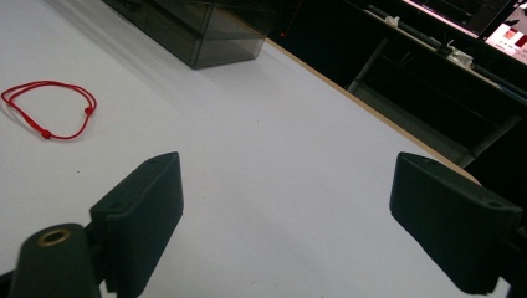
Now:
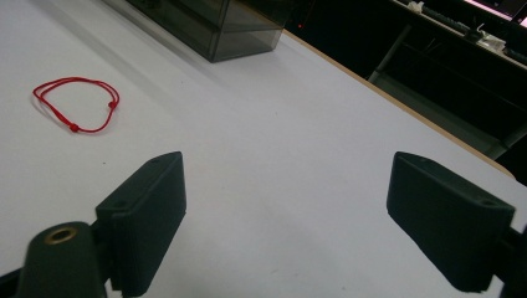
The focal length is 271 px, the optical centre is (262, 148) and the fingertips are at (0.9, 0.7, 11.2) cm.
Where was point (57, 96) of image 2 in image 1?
[27, 101]
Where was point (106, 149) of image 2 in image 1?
[80, 157]
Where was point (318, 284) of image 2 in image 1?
[299, 294]
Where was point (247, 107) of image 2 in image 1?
[229, 115]
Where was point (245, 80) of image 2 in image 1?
[227, 87]
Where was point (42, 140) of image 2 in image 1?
[10, 148]
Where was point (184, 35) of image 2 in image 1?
[166, 41]
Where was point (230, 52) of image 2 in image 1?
[212, 60]
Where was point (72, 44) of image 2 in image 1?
[46, 46]
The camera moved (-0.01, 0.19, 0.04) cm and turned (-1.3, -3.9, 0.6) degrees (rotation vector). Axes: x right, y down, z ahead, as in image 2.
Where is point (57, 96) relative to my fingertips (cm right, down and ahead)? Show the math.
Same point in image 1: (27, 101)
Lens distortion: small
With the camera's turn undone = (27, 101) rotated by (1.3, 3.9, -0.6) degrees = (56, 100)
Disparity in y = 100 − 96 = 4 px, too small to triangulate
Estimated depth ≈ 18.2 cm
Right of the camera ≈ -14.0 cm
Down from the camera ≈ -3.5 cm
From the fingertips = (right, down, depth) − fingertips = (-14.0, -3.5, 18.2) − (0.9, 0.7, 11.2) = (-14.9, -4.2, 7.0) cm
Between the fingers? no
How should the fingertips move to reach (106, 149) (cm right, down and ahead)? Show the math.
Same point in image 1: (80, 157)
Lens distortion: small
With the camera's turn undone = (80, 157) rotated by (1.3, 3.9, -0.6) degrees = (106, 152)
Disparity in y = 152 − 149 = 3 px, too small to triangulate
Estimated depth ≈ 16.6 cm
Right of the camera ≈ -9.7 cm
Down from the camera ≈ 0.0 cm
From the fingertips = (right, down, depth) − fingertips = (-9.7, 0.0, 16.6) − (0.9, 0.7, 11.2) = (-10.6, -0.7, 5.4) cm
Between the fingers? no
